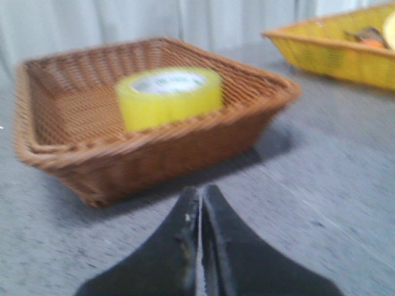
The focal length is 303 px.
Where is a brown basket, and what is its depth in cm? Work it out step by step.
Location: (186, 138)
Opposite edges: (14, 141), (299, 91)
Size in the image = sqrt((299 - 14)**2 + (141 - 91)**2) = 289 px
True size ~ 23.0 cm
Distance from the camera = focal length * true size / size in the image = 303 * 23.0 / 289 = 24.1 cm
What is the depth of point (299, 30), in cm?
54.9
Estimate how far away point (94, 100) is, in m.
0.432
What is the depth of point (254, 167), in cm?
28.5
